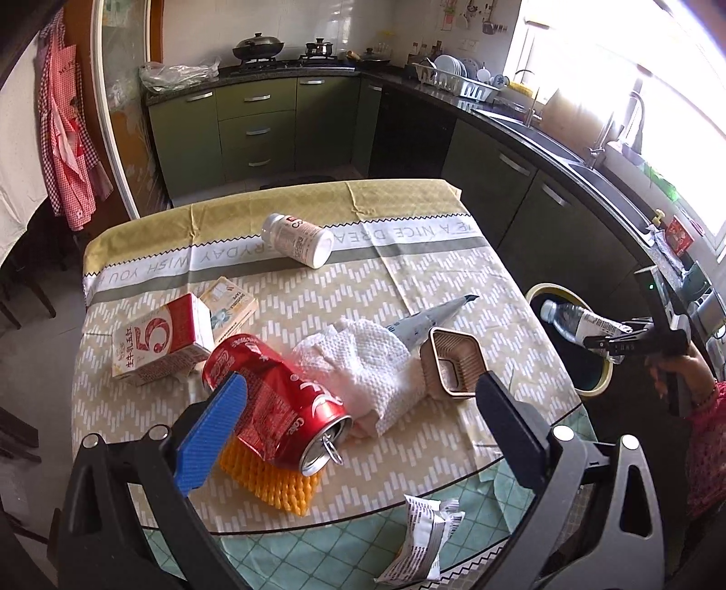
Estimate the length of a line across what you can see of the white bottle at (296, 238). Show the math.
True span ≈ 4.6 cm
Edge pixels: (290, 257), (304, 220)
Span in the image = sqrt((304 - 290)^2 + (257 - 220)^2) = 40 px
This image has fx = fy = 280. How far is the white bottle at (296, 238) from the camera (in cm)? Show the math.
Depth = focal length * true span / span in the image = 280 * 4.6 / 40 = 32.2 cm
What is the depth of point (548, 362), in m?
0.285
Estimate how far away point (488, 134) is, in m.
0.765
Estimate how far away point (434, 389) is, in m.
0.227
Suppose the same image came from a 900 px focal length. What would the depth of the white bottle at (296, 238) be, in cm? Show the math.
Depth = focal length * true span / span in the image = 900 * 4.6 / 40 = 103.5 cm
